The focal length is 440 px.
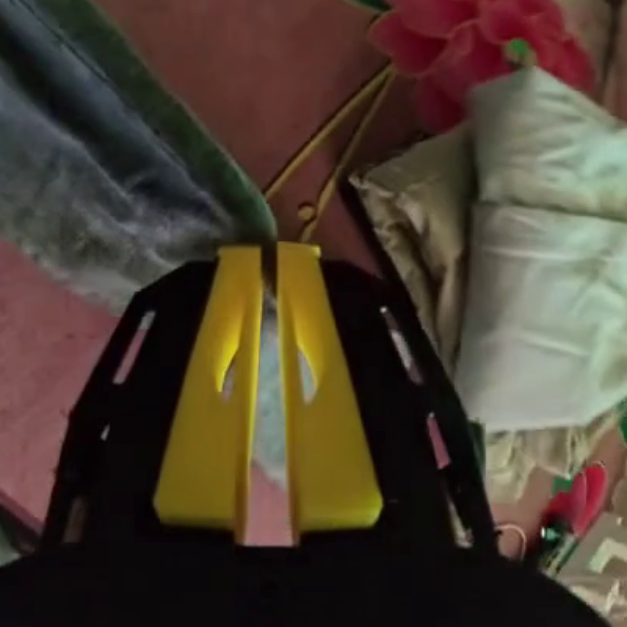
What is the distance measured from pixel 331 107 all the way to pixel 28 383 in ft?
1.340

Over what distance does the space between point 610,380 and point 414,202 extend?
11.61 inches

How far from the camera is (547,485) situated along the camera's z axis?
663 mm

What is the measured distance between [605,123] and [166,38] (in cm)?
45.7

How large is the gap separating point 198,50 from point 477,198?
31.2 cm

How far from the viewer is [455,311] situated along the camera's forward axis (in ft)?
1.393

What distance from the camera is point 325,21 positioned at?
0.437 meters

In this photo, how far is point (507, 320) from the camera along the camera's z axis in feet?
1.236

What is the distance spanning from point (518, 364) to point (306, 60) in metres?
0.380

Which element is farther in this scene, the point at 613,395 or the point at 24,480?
the point at 613,395

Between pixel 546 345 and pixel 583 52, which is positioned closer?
pixel 546 345

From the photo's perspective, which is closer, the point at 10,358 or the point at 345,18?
the point at 10,358

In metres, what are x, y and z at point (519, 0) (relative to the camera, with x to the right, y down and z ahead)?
(0.392, -0.544, 0.620)

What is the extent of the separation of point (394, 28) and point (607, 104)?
549 mm

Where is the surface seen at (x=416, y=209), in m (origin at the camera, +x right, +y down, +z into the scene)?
(0.096, -0.094, 0.392)

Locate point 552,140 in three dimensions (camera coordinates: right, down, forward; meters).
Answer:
(0.223, -0.150, 0.351)

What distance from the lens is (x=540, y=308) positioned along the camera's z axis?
1.224ft

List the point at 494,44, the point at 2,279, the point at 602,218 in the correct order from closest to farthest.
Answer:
1. the point at 2,279
2. the point at 602,218
3. the point at 494,44

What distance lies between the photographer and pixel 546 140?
350mm

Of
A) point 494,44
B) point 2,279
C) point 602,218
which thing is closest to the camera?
point 2,279

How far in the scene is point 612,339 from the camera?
0.419 meters

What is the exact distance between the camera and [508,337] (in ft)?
1.247

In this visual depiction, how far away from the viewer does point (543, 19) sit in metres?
0.653
